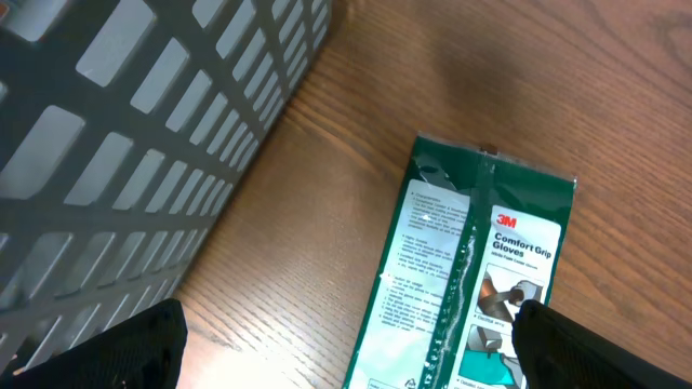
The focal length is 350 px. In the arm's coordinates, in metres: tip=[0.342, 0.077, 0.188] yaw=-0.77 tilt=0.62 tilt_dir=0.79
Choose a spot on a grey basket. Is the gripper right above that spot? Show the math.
Grey basket: at (119, 141)
Spot straight below the gripper: (344, 274)
Gap right in the picture ≈ -0.075 m
Gap up in the picture ≈ 0.053 m
Picture right, in the arm's axes = (cos(yaw), sin(yaw)) = (cos(-0.77), sin(-0.77)) = (0.718, -0.696)
Picture up, in the arm's axes = (-sin(yaw), cos(yaw)) = (0.696, 0.718)
Move = gap right × picture right + gap up × picture up = -0.075 × (0.718, -0.696) + 0.053 × (0.696, 0.718) = (-0.017, 0.090) m
Target = tip + move = (0.342, 0.077) + (-0.017, 0.090) = (0.325, 0.167) m
Distance to move = √((-0.017)² + 0.090²) = 0.092 m
Lined up (within 0.02 m)? 0.092 ≥ 0.02, so no
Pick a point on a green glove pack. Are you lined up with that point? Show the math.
Green glove pack: at (475, 269)
Spot straight below the gripper: (344, 274)
Gap right in the picture ≈ 0.101 m
Gap up in the picture ≈ 0.006 m
Picture right, in the arm's axes = (cos(yaw), sin(yaw)) = (cos(-0.77), sin(-0.77)) = (0.718, -0.696)
Picture up, in the arm's axes = (-sin(yaw), cos(yaw)) = (0.696, 0.718)
Move = gap right × picture right + gap up × picture up = 0.101 × (0.718, -0.696) + 0.006 × (0.696, 0.718) = (0.077, -0.066) m
Target = tip + move = (0.342, 0.077) + (0.077, -0.066) = (0.419, 0.011) m
Distance to move = √(0.077² + (-0.066)²) = 0.101 m
Lined up (within 0.02 m)? 0.101 ≥ 0.02, so no
